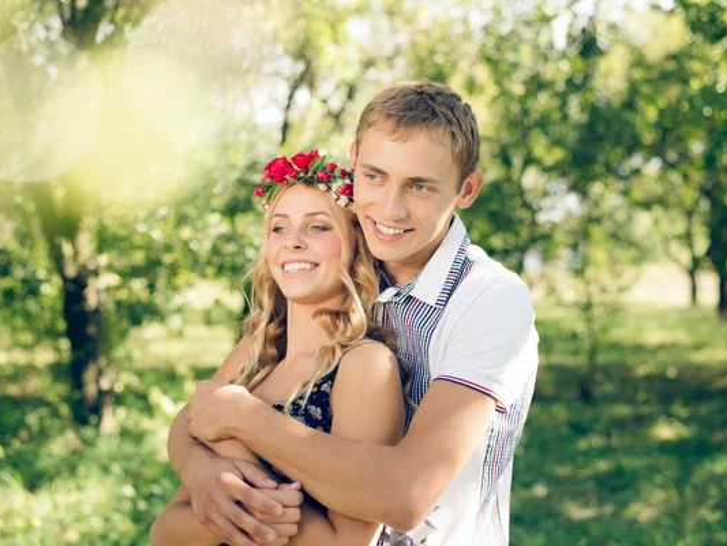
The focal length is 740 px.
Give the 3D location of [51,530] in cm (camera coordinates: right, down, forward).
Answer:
(-210, 173, 496)

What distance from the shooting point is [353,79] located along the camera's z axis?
39.1 ft

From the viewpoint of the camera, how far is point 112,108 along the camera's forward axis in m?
6.08

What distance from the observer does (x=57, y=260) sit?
6.77 m

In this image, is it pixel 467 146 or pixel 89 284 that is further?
pixel 89 284

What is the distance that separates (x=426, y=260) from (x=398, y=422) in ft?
1.78

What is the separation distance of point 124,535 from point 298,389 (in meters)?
3.27

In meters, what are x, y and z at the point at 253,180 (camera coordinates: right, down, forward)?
(-1.03, -0.86, 6.93)

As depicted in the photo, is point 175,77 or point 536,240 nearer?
point 175,77

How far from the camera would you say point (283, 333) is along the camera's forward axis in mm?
2638

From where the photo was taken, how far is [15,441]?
271 inches

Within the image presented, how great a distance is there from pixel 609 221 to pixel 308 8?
4.53 m

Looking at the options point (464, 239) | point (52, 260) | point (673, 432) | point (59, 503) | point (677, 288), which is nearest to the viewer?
point (464, 239)

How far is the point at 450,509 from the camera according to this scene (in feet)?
6.75

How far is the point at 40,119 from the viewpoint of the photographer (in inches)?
226

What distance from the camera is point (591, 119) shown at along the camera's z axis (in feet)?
30.0

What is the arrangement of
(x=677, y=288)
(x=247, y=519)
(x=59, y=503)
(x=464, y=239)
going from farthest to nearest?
(x=677, y=288) → (x=59, y=503) → (x=464, y=239) → (x=247, y=519)

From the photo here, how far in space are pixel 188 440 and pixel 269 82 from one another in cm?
799

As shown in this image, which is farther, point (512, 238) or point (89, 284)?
point (512, 238)

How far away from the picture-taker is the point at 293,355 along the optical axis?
8.04ft

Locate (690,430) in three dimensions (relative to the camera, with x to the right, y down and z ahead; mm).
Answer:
(3858, 1857, 8775)

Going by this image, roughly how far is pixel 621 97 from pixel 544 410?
171 inches

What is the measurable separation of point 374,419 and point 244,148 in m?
5.56
